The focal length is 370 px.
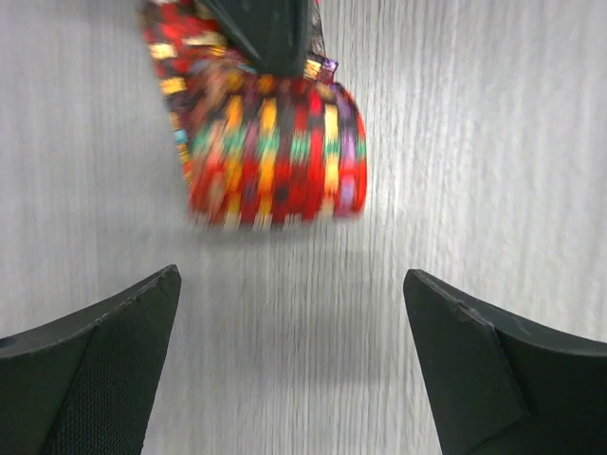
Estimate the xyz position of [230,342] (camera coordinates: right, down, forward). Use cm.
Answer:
(-3.6, 5.5, 18.2)

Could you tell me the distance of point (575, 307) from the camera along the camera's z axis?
0.624 ft

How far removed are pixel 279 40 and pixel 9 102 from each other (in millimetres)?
128

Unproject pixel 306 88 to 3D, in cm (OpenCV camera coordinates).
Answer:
(0.1, -4.9, 12.9)

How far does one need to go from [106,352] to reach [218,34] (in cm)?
12.1

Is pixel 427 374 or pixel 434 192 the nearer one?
pixel 427 374

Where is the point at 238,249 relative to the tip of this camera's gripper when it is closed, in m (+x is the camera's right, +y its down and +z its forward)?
(-0.028, -0.009, 0.028)

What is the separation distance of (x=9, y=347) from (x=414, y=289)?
119 mm

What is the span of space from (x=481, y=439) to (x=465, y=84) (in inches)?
5.93

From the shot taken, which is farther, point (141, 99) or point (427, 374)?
point (141, 99)

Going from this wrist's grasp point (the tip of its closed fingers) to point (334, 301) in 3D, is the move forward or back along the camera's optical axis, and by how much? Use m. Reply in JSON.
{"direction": "forward", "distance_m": 0.033}

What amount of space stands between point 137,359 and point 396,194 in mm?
129

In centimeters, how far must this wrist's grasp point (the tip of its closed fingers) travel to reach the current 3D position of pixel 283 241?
3.2

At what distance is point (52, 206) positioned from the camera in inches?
6.72

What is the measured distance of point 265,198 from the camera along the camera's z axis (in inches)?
4.82

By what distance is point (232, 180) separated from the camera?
11.9cm

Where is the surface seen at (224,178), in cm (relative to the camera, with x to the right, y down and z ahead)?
(-2.5, -1.6, 11.8)

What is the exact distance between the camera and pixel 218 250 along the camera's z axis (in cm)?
17.7

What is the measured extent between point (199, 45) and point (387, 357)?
0.166 meters

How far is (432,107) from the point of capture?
0.576 feet

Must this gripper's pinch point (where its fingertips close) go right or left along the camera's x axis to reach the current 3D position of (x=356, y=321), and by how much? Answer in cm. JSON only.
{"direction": "right", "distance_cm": 2.9}

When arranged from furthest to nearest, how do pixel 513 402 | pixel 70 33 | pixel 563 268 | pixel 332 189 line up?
pixel 563 268 → pixel 70 33 → pixel 332 189 → pixel 513 402

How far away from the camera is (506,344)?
3.11 inches

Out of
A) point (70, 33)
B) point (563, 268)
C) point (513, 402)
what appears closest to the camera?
point (513, 402)

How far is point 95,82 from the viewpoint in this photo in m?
0.166

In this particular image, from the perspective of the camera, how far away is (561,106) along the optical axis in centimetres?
17.9

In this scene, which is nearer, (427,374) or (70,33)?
(427,374)
